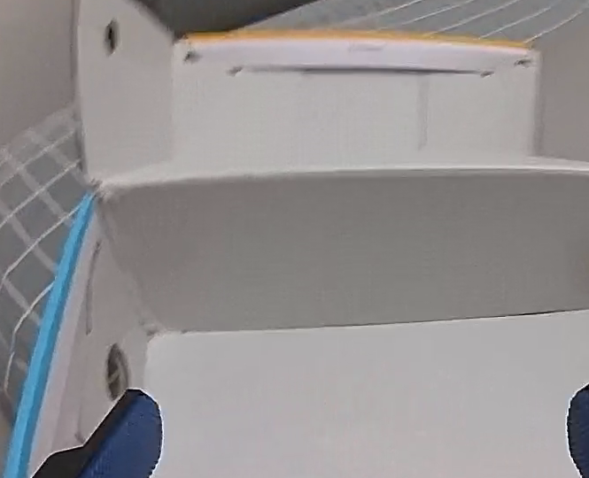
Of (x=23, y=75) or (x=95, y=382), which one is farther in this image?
(x=23, y=75)

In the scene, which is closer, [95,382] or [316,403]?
[95,382]

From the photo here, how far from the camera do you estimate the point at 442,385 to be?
12.19 inches

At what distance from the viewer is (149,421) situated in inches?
4.25

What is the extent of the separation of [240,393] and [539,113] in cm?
38.2

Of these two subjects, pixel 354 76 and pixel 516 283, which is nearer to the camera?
pixel 516 283

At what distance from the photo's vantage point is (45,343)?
200 mm

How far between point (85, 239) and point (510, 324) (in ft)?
0.872

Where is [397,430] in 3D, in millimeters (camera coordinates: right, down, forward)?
(56, 108, 290)

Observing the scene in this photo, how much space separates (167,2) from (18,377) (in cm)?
56.5

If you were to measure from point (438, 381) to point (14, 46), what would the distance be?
86.7 centimetres

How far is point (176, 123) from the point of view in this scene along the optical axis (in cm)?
48.2

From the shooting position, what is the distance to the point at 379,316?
1.112 feet

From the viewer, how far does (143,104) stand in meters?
0.376

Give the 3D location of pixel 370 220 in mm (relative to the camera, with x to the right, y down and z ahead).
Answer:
(40, -10, 285)

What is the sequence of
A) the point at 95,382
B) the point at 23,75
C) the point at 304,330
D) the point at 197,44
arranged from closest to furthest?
the point at 95,382, the point at 304,330, the point at 197,44, the point at 23,75

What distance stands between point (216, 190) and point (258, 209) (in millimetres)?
24

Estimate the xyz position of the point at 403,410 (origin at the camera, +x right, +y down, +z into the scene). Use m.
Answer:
(0.062, 0.099, 0.300)

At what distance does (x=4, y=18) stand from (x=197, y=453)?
81.4 cm

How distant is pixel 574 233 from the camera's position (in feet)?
0.956

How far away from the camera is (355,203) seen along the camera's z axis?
0.277 meters

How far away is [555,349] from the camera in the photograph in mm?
321

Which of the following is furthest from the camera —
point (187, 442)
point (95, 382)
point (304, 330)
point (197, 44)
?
point (197, 44)
